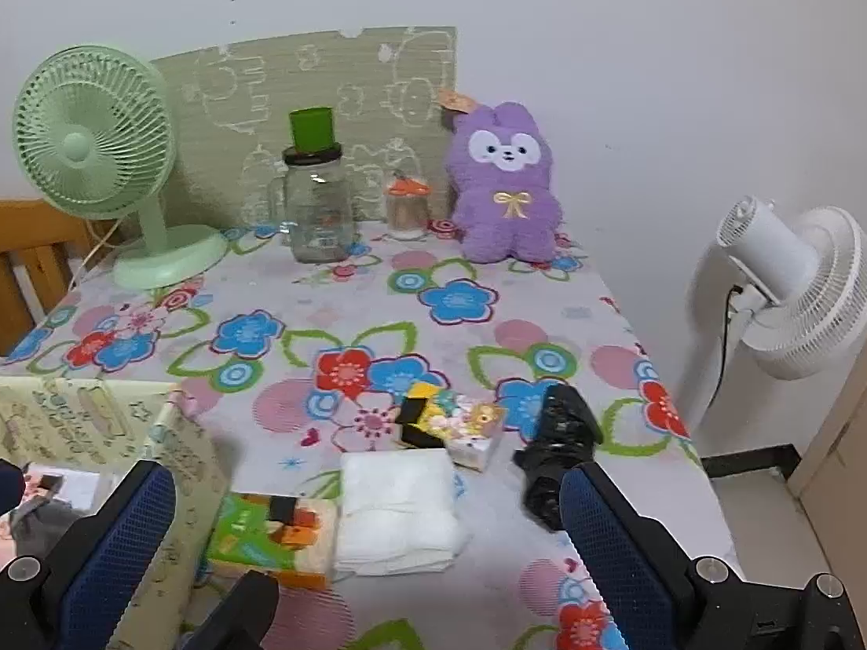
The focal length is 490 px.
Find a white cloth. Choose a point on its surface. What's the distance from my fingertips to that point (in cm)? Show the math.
Where the fingertips would meet: pixel (369, 464), depth ≈ 12.9 cm
White cloth: pixel (398, 524), depth ≈ 26.5 cm
Ahead = object depth - fingertip depth = 26.5 - 12.9 = 13.6 cm
Right of the fingertips ≈ 1.8 cm
Down from the fingertips ≈ 7.6 cm
Distance = √(ahead² + right² + down²) = √(13.6² + 1.8² + 7.6²) = 15.7 cm
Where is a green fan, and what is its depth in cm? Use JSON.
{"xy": [93, 127], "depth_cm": 42.4}
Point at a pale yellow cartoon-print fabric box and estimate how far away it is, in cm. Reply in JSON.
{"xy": [62, 421], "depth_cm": 28.5}
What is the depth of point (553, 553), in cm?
25.8
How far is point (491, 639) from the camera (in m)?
0.218
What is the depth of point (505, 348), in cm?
43.0
